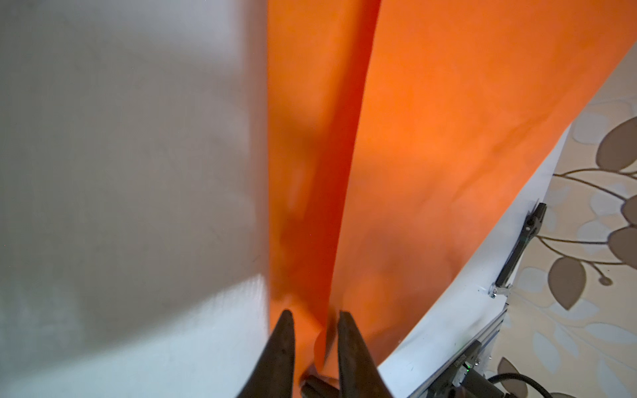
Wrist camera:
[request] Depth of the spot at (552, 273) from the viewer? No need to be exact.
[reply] 52 cm
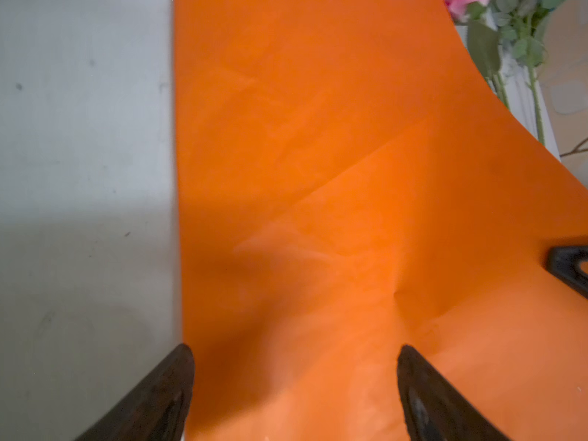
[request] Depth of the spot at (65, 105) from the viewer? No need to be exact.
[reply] 11 cm
